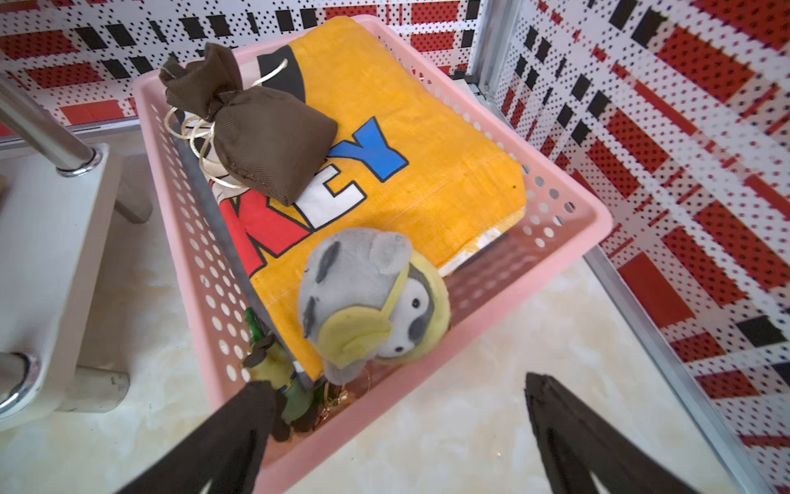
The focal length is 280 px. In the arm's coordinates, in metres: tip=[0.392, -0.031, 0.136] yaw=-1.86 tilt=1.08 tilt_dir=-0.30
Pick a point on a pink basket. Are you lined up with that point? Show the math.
Pink basket: at (589, 214)
Spot straight below the gripper: (394, 428)
Offset right in the image ≈ 0.136 m
Offset up in the image ≈ 0.118 m
Image right, in the arm's axes = (cos(yaw), sin(yaw)) = (cos(-1.86), sin(-1.86)) = (-0.285, -0.958)
Image up, in the arm's axes = (-sin(yaw), cos(yaw)) = (0.958, -0.285)
Move = offset right × image right + offset up × image up = 0.136 × (-0.285, -0.958) + 0.118 × (0.958, -0.285) = (0.074, -0.164) m
Goal = tip + move = (0.392, -0.031) + (0.074, -0.164) = (0.466, -0.195) m
Length of the move = √(0.074² + (-0.164)²) = 0.180 m
Lined up (within 0.02 m)? 0.180 ≥ 0.02, so no
